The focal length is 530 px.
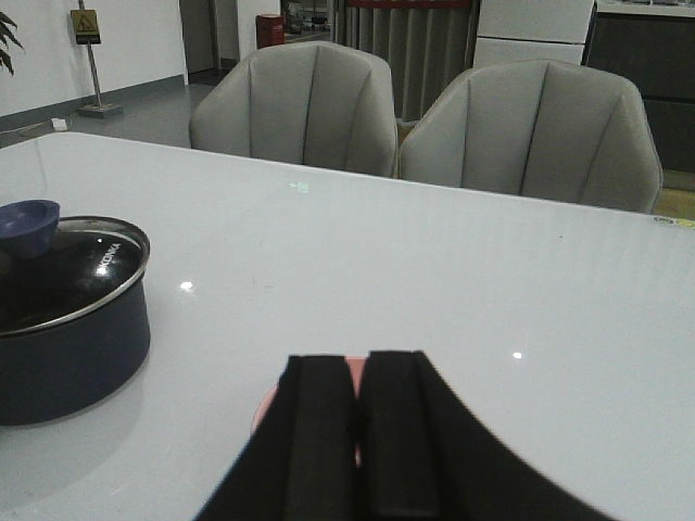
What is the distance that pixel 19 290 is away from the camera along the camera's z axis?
0.38 m

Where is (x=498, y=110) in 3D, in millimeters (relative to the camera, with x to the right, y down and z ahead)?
(302, -285, 1095)

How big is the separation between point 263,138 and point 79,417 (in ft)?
3.04

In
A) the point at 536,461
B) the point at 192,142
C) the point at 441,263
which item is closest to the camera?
the point at 536,461

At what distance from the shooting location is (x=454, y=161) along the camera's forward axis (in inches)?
43.71

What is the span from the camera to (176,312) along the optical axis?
53.9 cm

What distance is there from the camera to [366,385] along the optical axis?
108mm

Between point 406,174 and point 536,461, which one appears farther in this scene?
point 406,174

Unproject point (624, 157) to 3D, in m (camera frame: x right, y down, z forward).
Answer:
(0.487, -0.163, 0.957)

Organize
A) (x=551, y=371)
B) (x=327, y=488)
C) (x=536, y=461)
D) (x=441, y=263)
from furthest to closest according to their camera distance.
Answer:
(x=441, y=263), (x=551, y=371), (x=536, y=461), (x=327, y=488)

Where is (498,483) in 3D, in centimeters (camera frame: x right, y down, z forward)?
(2.0, 3.2, 7.3)

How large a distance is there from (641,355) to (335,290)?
0.31 metres

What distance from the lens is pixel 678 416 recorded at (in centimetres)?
43.4

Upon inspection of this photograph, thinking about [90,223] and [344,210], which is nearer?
[90,223]

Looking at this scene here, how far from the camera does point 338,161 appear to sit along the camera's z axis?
3.958ft

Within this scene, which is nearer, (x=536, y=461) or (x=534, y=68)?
(x=536, y=461)

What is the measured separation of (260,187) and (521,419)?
56.9cm

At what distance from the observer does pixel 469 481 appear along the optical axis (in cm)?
7.3

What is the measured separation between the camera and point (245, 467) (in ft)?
0.26

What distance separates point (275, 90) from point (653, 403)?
1019mm

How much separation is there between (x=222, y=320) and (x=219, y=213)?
10.71 inches

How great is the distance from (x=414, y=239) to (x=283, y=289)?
0.20m

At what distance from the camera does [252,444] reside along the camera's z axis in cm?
8.5
